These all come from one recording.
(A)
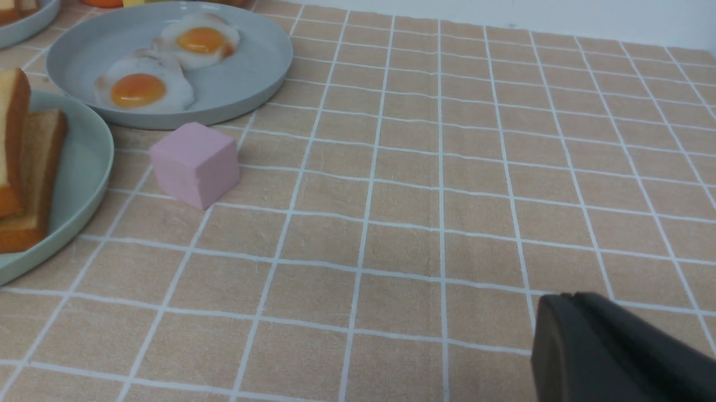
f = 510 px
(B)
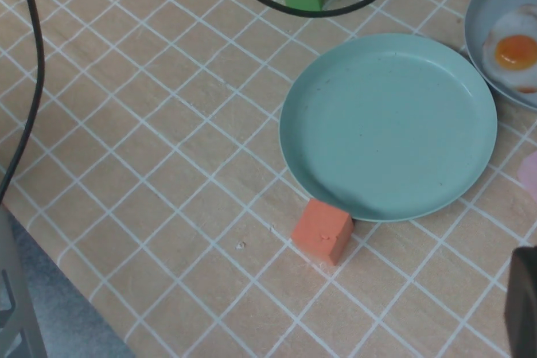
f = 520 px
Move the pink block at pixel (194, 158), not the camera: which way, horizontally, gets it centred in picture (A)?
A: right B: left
A
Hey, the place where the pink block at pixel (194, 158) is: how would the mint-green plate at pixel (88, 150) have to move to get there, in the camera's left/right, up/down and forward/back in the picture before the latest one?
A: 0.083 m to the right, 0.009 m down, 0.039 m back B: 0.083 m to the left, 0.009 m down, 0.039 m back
A
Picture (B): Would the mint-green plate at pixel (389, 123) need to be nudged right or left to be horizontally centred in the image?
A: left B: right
A
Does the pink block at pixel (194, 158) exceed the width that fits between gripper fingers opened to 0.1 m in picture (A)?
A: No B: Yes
A
